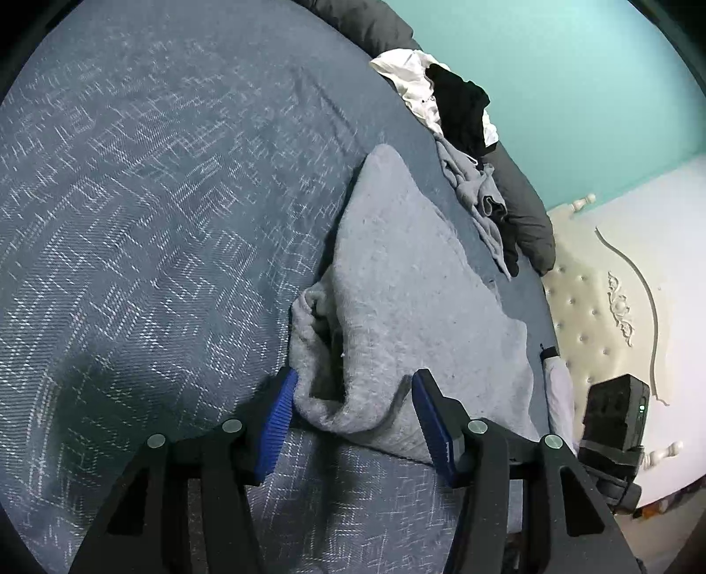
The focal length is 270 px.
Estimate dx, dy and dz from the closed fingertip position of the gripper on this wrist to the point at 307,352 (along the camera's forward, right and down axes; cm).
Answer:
(1.2, -2.4, -0.8)

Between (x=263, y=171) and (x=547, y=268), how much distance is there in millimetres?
1367

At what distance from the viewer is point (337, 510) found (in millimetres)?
117

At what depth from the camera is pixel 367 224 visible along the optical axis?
0.683 feet

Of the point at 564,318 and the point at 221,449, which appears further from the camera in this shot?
the point at 564,318

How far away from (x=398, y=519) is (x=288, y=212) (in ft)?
0.74

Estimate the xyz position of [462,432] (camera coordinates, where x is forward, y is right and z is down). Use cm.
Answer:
(7.4, 3.5, 4.1)

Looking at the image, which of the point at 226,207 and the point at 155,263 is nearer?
the point at 155,263

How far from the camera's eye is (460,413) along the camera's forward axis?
3.34 inches

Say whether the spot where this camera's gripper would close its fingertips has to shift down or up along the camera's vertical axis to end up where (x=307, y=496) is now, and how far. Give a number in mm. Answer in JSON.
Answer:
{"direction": "down", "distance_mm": 64}

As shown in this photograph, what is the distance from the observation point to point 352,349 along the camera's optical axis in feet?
0.40

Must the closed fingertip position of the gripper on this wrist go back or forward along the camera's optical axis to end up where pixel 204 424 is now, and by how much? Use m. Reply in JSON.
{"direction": "back", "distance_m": 0.037}

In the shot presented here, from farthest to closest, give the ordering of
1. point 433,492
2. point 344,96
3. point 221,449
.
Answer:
point 344,96, point 433,492, point 221,449

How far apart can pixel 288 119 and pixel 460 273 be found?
0.905 ft

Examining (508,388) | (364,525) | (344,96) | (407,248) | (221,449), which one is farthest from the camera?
(508,388)

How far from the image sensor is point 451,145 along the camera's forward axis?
622mm

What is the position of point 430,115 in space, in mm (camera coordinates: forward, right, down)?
(607, 216, -517)

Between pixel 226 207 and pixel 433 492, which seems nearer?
pixel 226 207

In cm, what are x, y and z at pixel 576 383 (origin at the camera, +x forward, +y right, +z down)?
(80.1, 92.1, 33.8)

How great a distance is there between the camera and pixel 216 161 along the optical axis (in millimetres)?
137

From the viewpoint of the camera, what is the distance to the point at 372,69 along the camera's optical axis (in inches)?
20.00

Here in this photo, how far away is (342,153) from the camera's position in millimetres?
245

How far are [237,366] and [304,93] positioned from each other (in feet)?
0.93

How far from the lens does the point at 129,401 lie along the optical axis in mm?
73

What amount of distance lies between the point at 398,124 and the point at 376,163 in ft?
0.94

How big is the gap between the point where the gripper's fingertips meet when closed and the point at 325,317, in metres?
0.04

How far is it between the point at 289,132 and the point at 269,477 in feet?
0.81
